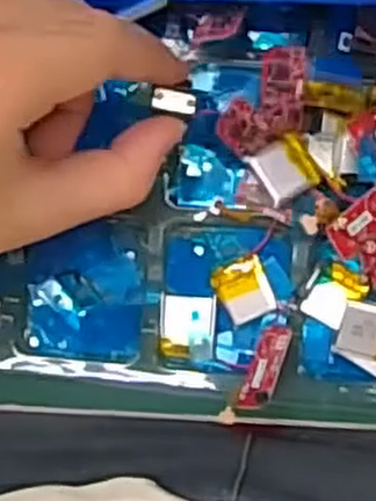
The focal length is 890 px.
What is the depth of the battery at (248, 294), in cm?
29.7
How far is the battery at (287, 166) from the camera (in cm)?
28.3
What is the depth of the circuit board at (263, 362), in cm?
28.7
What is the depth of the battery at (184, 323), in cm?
29.9
